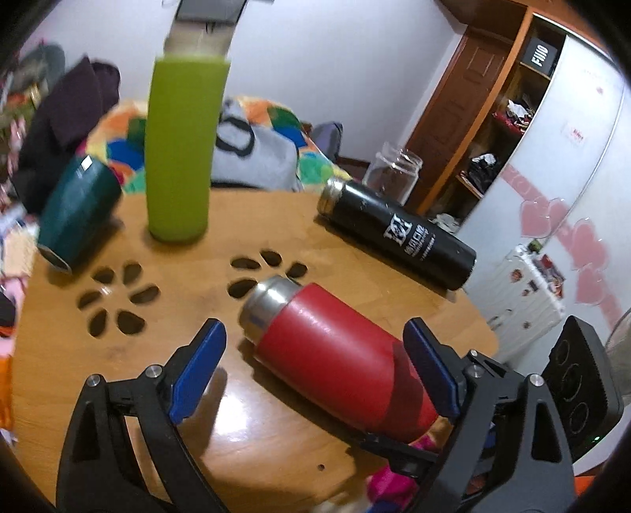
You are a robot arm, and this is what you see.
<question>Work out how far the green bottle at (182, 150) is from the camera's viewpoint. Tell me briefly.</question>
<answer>The green bottle at (182, 150) appears at a camera distance of 15.1 centimetres.</answer>
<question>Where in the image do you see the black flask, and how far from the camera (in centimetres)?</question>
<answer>(398, 233), 26.4 centimetres</answer>
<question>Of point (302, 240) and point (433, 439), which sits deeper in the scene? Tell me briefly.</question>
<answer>Ranking point (302, 240) and point (433, 439) by depth, the farther comes out as point (302, 240).</answer>
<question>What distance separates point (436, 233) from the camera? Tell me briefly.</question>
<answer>The estimated depth of point (436, 233) from the camera is 26.1 centimetres.</answer>
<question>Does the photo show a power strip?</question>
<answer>No</answer>
